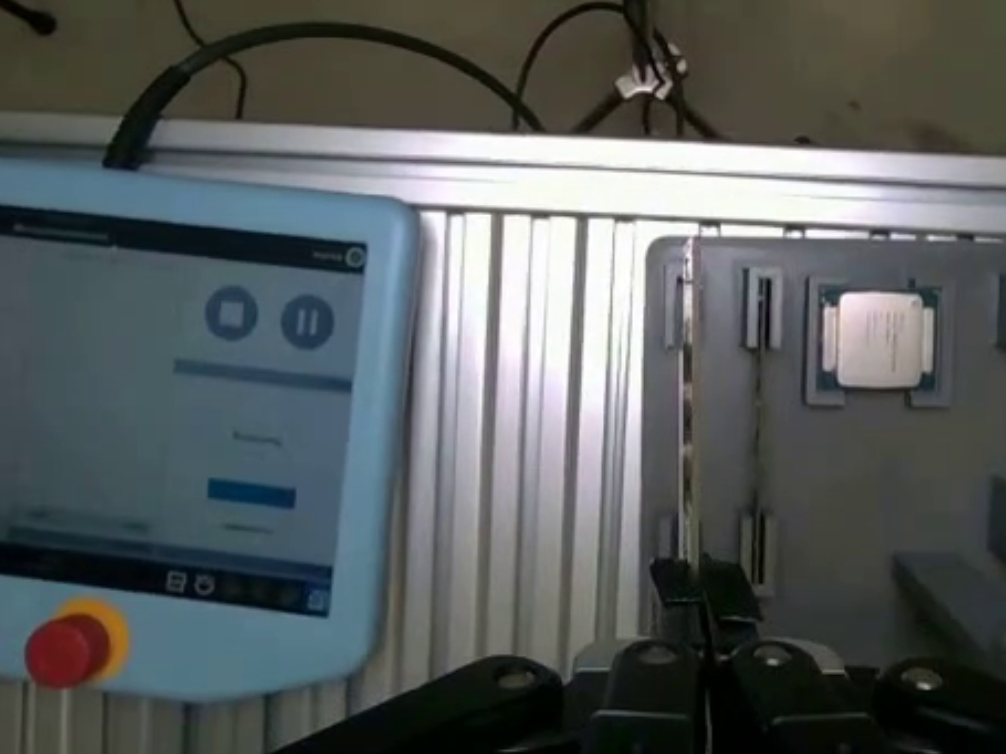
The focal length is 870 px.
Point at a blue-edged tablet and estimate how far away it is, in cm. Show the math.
Pixel: (169, 357)
Edges: (123, 691), (175, 179)
Size in pixels = sqrt((175 - 123)**2 + (691 - 179)**2) = 515 px
True size ~ 22.5 cm
Distance from the camera = focal length * true size / size in pixels = 870 * 22.5 / 515 = 38.0 cm
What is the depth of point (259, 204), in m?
0.375
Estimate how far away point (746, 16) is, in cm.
123.6
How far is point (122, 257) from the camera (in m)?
0.380
